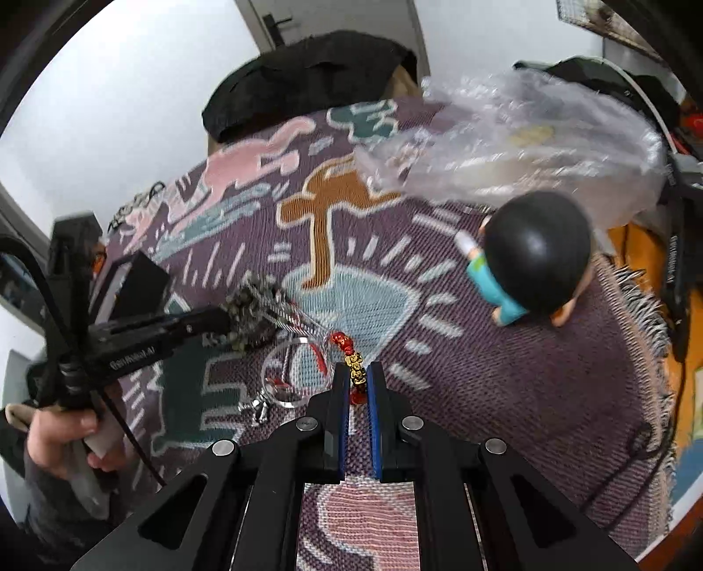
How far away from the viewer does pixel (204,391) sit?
Around 19.5 cm.

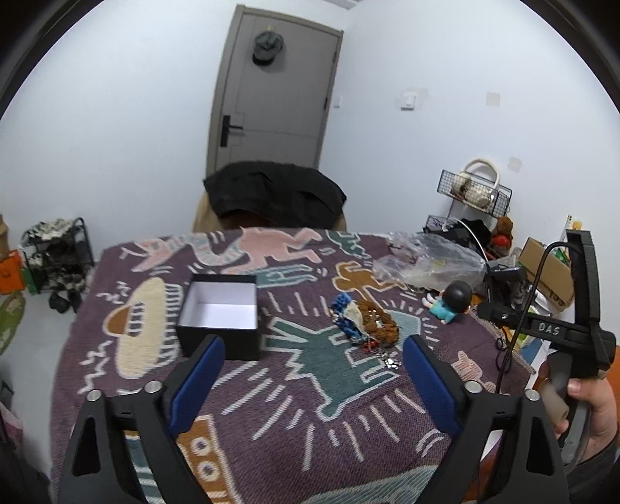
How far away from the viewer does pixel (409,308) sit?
Around 45.0 cm.

